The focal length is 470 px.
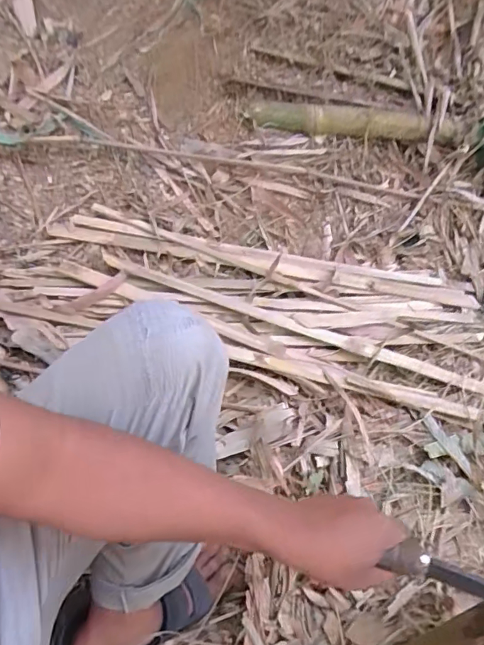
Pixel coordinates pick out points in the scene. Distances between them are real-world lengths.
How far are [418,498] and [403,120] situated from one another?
815 mm

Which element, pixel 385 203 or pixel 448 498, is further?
pixel 385 203

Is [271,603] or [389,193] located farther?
[389,193]

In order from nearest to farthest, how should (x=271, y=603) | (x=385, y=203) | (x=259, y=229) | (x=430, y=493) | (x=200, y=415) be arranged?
1. (x=200, y=415)
2. (x=271, y=603)
3. (x=430, y=493)
4. (x=259, y=229)
5. (x=385, y=203)

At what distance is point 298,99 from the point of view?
1057 mm

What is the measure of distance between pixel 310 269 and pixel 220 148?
1.096 feet

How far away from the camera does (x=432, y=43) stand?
1094mm

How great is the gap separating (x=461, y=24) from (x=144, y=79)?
2.450ft

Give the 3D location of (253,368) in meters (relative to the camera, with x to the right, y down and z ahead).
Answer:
(0.021, 0.083, 0.840)

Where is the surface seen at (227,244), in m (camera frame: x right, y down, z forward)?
(-0.030, -0.159, 0.959)

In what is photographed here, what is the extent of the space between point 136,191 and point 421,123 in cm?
66.2

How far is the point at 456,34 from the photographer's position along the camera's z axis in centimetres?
110.0

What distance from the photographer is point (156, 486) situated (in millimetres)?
360

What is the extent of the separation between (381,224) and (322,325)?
1.100 ft

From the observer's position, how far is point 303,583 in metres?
0.698

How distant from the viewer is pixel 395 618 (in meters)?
0.700

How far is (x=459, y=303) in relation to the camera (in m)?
1.044

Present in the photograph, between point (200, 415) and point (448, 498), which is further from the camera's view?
point (448, 498)

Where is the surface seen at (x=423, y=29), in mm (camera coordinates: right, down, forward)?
(422, -681, 1088)

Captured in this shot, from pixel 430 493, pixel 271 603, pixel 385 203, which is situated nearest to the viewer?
pixel 271 603

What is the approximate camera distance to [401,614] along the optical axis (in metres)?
0.703

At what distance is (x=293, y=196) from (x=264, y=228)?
0.396 ft

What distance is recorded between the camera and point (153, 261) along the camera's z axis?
2.955ft
